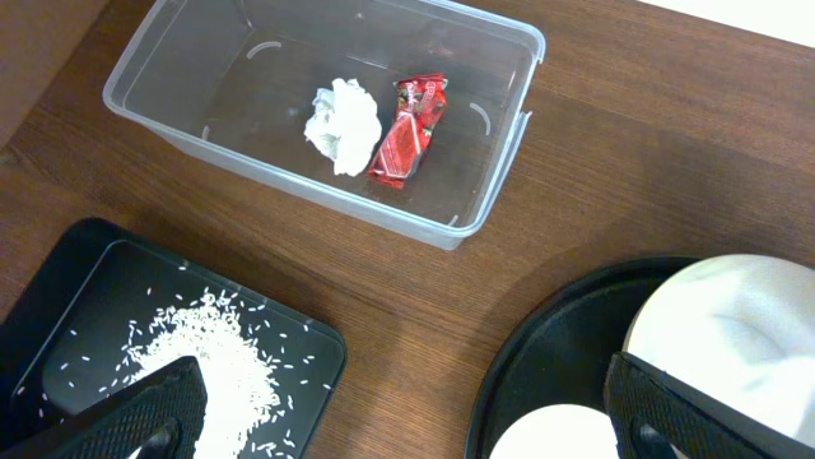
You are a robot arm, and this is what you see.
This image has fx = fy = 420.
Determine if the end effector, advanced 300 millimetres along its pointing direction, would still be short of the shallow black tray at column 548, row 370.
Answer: No.
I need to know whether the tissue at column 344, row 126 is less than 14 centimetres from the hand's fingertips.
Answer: No.
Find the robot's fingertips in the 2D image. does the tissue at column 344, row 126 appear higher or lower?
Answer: Higher.
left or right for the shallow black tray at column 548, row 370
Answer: Right.
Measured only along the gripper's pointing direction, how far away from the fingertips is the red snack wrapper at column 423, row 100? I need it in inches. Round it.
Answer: 13 inches.
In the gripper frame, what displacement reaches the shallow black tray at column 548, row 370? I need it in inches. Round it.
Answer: Right 5 inches, down 7 inches and forward 7 inches.
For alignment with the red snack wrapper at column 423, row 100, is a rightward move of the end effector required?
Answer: Yes.
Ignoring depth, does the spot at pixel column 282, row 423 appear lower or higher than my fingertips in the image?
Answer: Lower.
